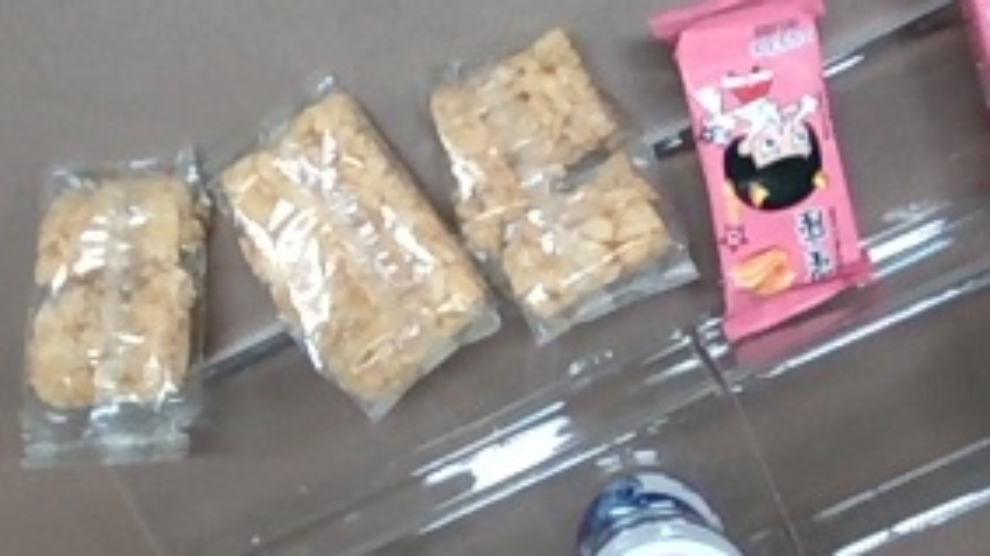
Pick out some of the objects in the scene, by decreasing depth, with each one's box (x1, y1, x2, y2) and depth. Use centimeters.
1. packaged rice cracker: [21, 150, 210, 465]; 50.9 cm
2. packaged rice cracker: [220, 80, 500, 420]; 50.7 cm
3. packaged rice cracker: [430, 28, 696, 343]; 49.4 cm

